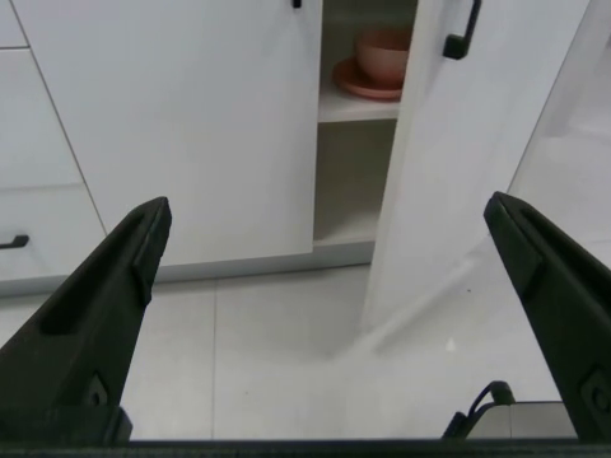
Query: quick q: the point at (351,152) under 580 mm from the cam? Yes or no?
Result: No.
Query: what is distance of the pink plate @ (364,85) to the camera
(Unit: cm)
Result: 72.1 cm.
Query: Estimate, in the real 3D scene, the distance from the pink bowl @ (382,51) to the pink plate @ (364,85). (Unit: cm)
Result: 6.1 cm.
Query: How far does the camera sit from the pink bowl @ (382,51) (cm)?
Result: 69.0 cm.
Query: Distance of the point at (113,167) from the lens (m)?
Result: 0.662 m.
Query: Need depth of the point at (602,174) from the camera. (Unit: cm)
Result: 127.3 cm.
